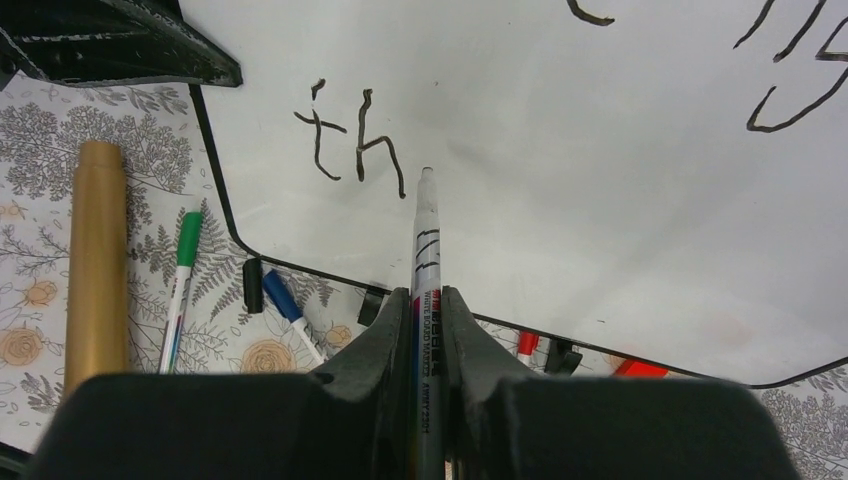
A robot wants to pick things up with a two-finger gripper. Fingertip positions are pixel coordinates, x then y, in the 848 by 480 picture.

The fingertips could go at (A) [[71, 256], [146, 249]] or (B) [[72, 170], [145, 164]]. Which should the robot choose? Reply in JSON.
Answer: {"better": "A", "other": "off_balance"}

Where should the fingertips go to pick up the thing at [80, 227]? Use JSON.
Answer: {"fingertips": [[57, 261], [159, 245]]}

